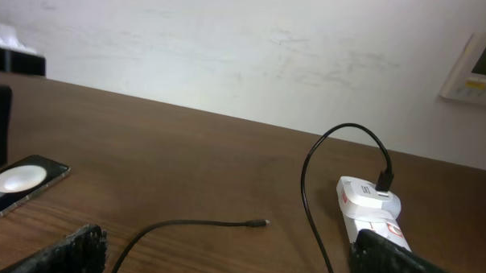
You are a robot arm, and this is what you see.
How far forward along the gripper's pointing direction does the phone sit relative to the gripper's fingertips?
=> I'd say 18.2 cm.
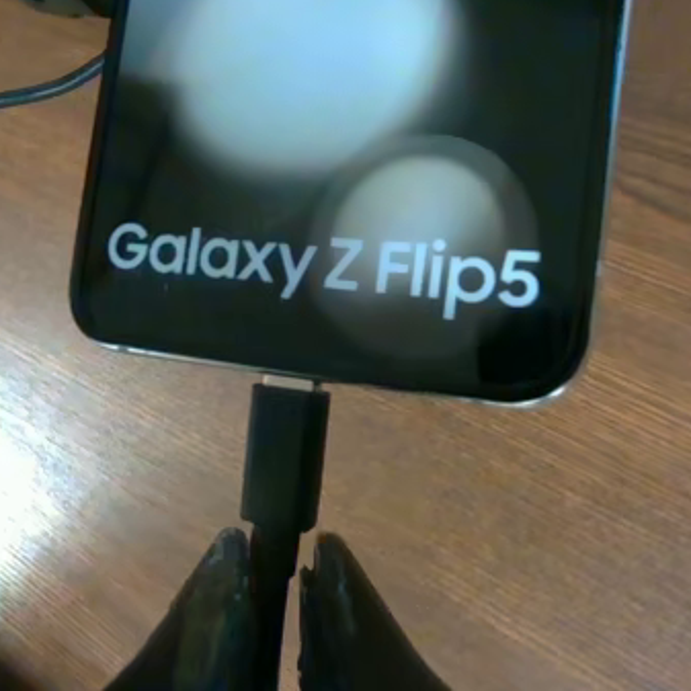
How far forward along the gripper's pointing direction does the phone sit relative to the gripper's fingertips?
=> I'd say 1.8 cm.
